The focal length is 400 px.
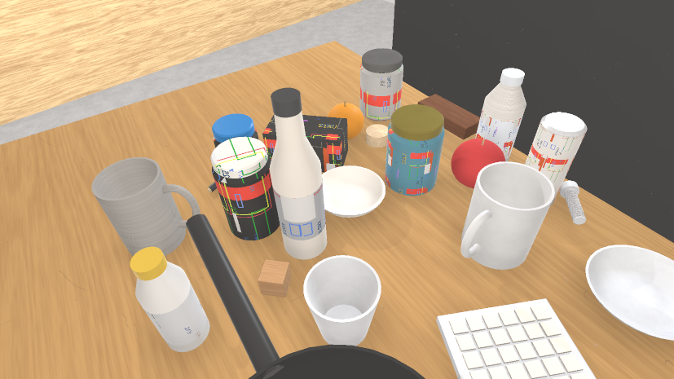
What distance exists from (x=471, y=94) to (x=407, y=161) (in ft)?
1.74

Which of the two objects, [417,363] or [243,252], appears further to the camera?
[243,252]

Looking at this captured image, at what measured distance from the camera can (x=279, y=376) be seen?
1.110ft

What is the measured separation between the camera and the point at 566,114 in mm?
532

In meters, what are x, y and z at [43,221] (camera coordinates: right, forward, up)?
(-0.452, 0.609, -0.049)

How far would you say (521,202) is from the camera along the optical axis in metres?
0.53

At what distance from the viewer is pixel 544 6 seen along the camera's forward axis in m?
0.77

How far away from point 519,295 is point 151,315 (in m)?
0.41

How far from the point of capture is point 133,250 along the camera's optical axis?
0.54m

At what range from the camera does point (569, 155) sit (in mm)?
524

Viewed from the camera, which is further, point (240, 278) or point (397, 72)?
point (397, 72)

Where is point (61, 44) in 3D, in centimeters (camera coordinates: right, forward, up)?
(-152.5, 218.6, 80.2)

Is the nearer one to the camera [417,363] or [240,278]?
[417,363]

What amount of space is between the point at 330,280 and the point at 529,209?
232 millimetres

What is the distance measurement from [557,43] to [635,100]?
0.17m

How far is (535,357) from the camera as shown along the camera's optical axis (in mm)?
421

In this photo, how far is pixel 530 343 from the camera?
434 millimetres
